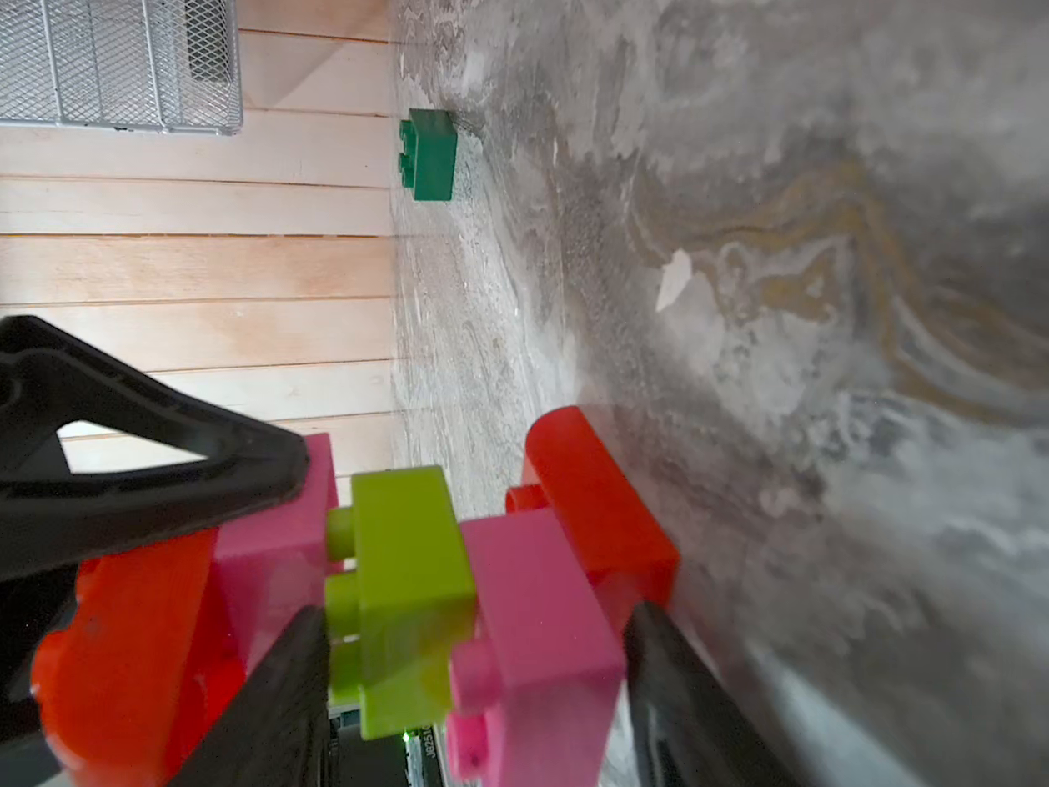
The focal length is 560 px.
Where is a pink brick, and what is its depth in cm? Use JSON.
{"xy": [540, 670], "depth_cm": 8.1}
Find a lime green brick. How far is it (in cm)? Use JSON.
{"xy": [401, 608], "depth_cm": 8.8}
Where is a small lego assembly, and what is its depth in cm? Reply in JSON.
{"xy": [429, 135], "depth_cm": 26.0}
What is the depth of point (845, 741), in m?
0.070
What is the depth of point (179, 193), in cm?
55.2
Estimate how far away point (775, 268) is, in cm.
7.8
